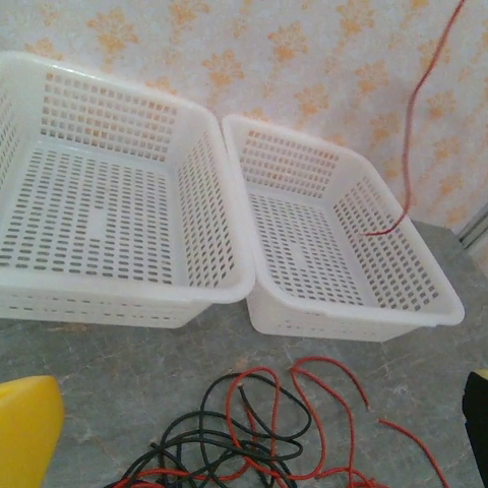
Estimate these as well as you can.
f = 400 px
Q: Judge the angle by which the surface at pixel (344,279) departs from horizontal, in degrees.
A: 0 degrees
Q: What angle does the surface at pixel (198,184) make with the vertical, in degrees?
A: 15 degrees
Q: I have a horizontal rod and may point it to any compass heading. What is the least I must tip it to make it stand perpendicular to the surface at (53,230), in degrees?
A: 89 degrees
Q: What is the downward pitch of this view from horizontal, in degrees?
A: 39 degrees
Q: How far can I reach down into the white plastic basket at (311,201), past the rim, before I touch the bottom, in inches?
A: 3.9 inches
